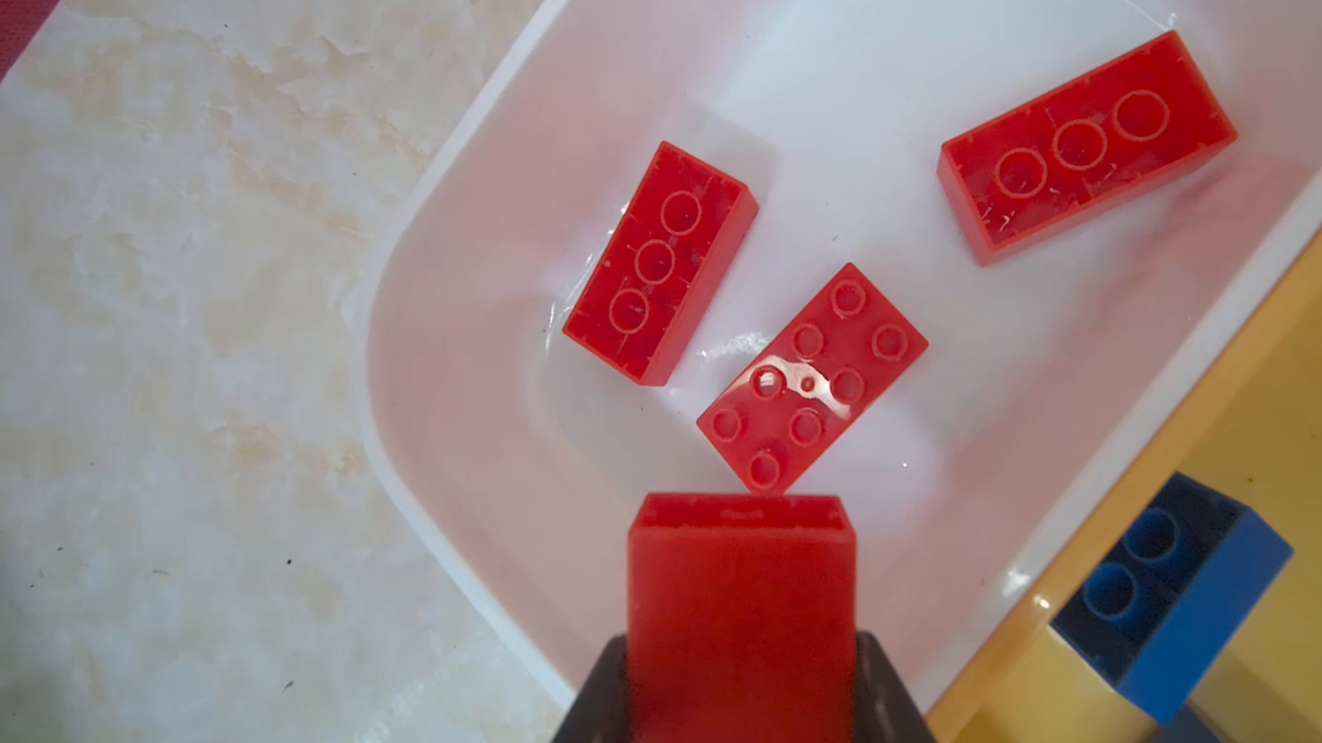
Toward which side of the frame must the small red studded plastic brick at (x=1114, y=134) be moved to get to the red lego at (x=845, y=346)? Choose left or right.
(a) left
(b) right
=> a
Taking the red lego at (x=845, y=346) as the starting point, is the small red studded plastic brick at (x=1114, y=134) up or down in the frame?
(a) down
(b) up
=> b
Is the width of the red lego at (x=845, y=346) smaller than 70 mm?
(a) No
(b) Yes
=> b
